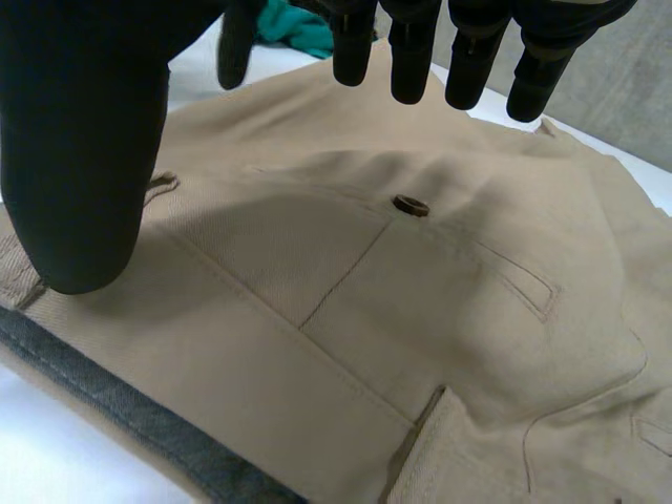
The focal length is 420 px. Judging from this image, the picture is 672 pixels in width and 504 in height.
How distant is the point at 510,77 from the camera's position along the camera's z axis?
2.426ft

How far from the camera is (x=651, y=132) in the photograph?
62.6 centimetres

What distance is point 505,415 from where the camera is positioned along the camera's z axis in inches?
6.09

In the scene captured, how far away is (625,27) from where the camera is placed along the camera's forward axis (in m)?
0.611

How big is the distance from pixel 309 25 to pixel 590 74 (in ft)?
1.491

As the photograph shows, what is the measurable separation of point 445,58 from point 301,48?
35.3 centimetres

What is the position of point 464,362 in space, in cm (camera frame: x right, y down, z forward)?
(5.2, 4.5, 16.1)

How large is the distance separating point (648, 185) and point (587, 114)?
0.655 ft

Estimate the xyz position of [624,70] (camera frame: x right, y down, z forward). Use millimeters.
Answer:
(447, -272, 627)

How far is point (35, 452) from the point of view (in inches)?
6.71

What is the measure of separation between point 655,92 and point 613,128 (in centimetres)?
6.8

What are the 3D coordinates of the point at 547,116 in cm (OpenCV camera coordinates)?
(37.6, -23.2, 71.7)

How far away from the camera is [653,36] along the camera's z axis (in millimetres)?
592

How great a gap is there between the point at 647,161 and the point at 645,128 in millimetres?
50

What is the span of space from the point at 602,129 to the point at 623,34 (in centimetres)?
13.9

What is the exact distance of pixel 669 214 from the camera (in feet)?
1.504

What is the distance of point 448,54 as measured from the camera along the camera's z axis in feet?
2.638

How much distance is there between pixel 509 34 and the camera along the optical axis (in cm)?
72.0
